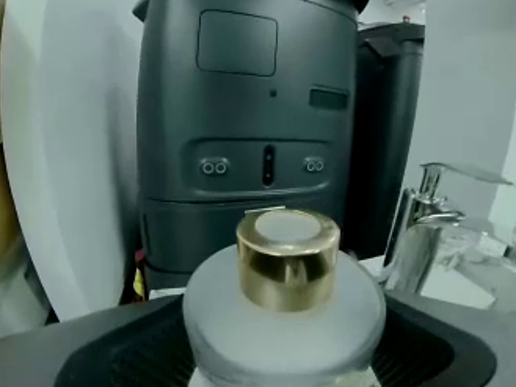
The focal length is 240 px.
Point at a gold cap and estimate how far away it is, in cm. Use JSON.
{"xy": [289, 249], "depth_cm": 5.8}
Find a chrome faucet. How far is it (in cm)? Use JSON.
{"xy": [421, 220], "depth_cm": 17.2}
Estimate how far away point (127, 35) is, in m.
0.64
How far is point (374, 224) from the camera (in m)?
0.81
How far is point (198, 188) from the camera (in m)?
0.48
